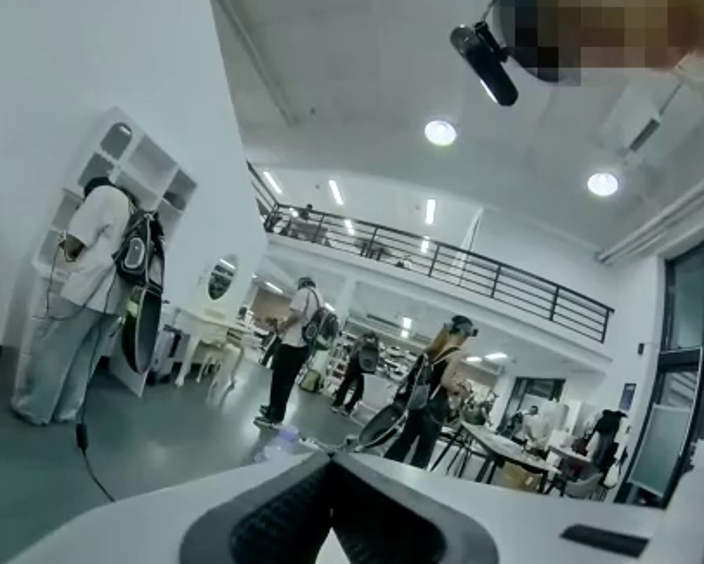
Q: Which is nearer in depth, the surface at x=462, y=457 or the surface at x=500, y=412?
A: the surface at x=462, y=457
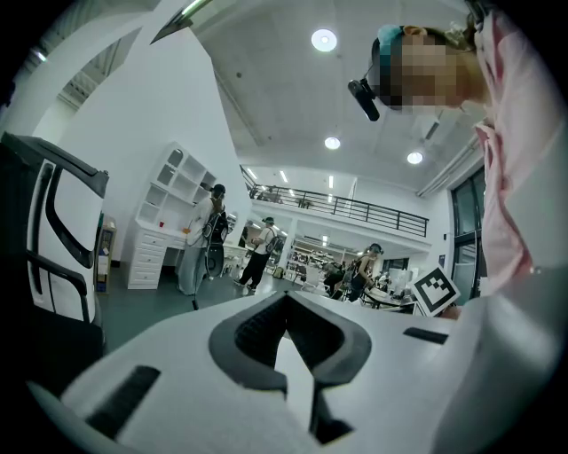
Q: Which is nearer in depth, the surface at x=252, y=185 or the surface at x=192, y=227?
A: the surface at x=192, y=227
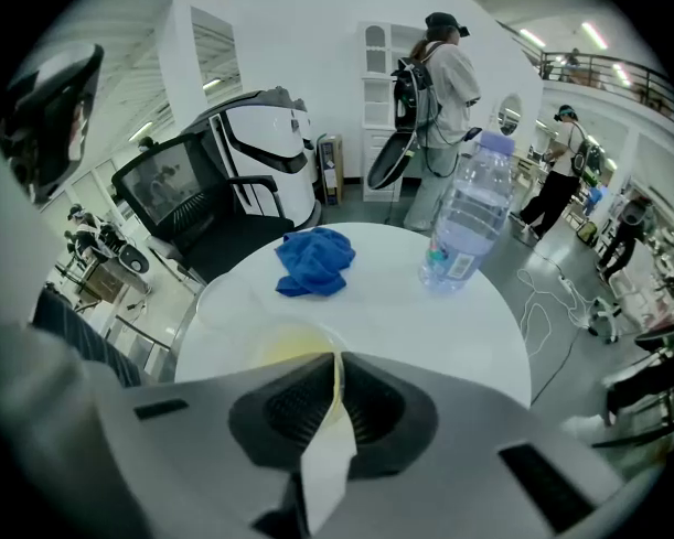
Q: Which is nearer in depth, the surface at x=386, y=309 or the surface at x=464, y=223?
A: the surface at x=464, y=223
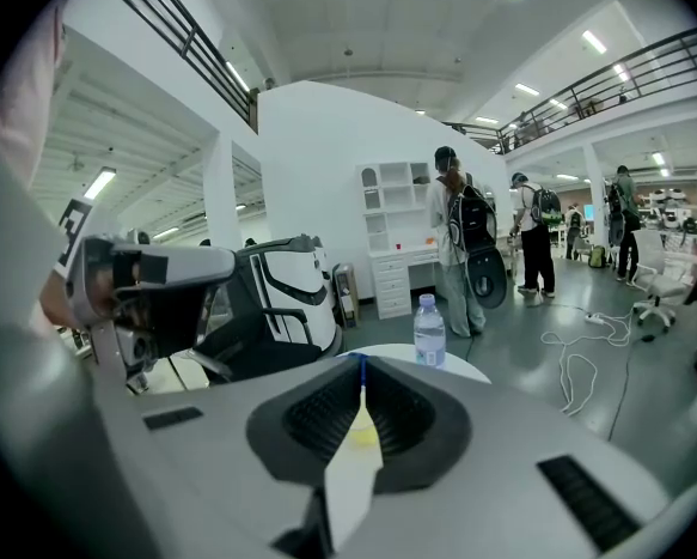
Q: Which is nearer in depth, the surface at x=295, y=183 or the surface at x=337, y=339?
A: the surface at x=337, y=339
